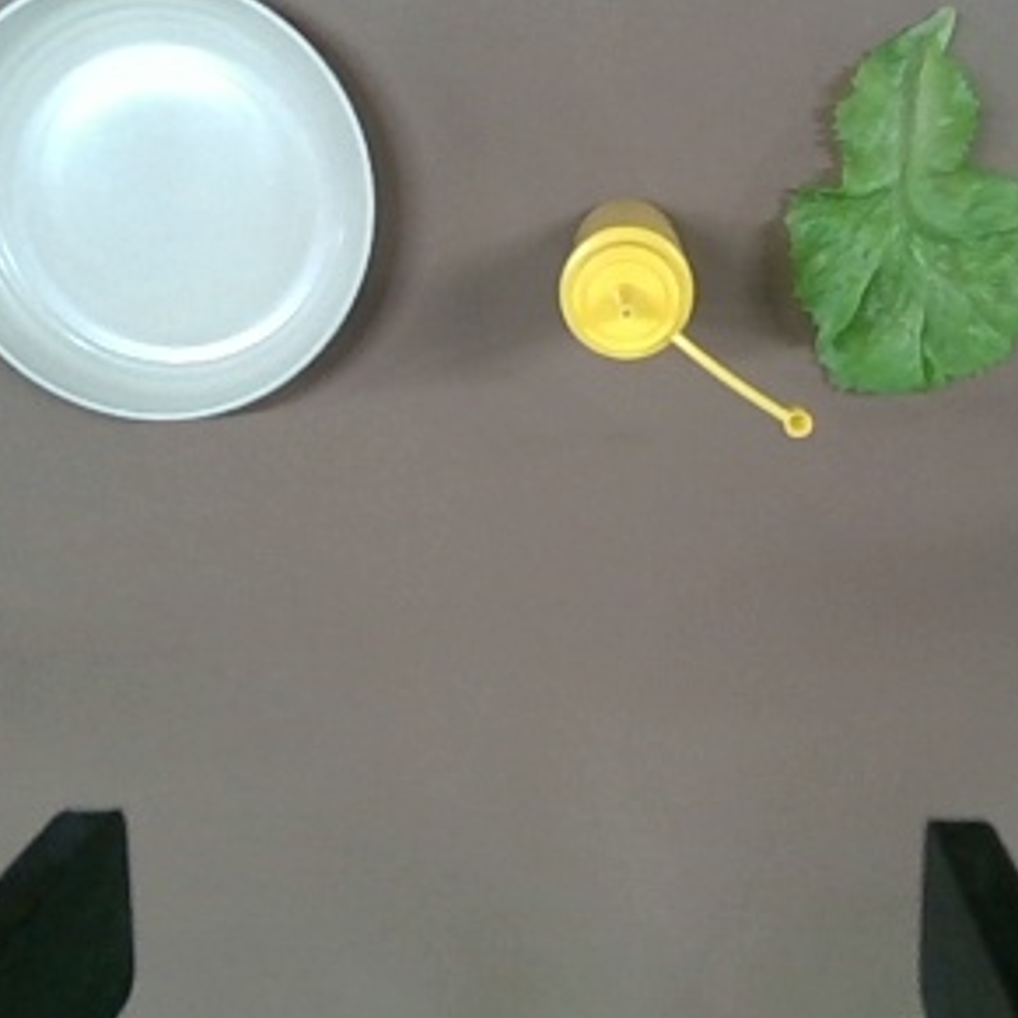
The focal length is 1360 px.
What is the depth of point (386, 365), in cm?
63.1
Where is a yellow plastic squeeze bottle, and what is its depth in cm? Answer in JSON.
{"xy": [631, 285], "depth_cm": 46.9}
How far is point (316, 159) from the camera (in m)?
0.60
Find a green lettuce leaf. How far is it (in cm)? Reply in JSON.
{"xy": [918, 274], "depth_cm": 60.9}
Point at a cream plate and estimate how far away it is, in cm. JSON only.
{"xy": [148, 197], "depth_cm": 60.8}
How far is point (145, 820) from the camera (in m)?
0.68
